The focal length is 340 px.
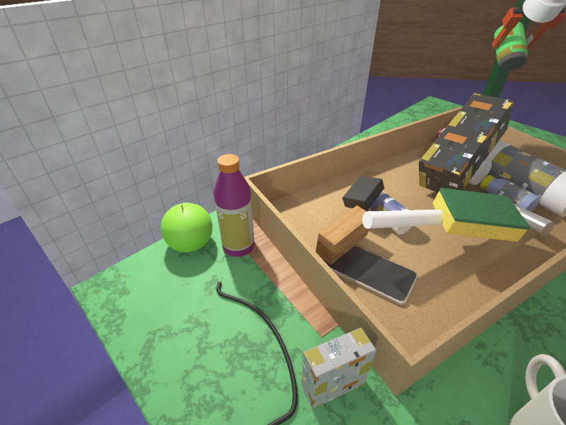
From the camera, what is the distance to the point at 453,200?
1.722 feet

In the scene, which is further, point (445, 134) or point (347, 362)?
point (445, 134)

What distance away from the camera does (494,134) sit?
64.2 cm

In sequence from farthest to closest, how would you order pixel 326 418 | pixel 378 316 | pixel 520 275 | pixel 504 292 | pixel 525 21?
pixel 525 21, pixel 520 275, pixel 378 316, pixel 504 292, pixel 326 418

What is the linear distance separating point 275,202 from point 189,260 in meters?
0.202

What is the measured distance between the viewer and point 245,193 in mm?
499

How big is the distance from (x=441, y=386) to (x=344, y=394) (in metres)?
0.119

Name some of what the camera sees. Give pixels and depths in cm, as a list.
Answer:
- bottle (233, 207): 50.1 cm
- block (341, 235): 52.0 cm
- box (465, 143): 62.0 cm

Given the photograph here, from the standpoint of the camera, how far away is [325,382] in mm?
356

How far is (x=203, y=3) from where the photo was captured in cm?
70.6

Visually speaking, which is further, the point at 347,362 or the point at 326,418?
the point at 326,418

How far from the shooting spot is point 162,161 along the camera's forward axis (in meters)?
0.814

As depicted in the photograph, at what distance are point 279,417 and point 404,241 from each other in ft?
1.142

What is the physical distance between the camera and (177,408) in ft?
1.285

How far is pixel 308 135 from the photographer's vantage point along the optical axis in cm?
116.0

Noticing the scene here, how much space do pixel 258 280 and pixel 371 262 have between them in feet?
0.593

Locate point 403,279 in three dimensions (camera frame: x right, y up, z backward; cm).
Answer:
(18.3, -10.1, -51.8)

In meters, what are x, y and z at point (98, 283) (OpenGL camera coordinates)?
(-0.285, -0.110, -0.528)
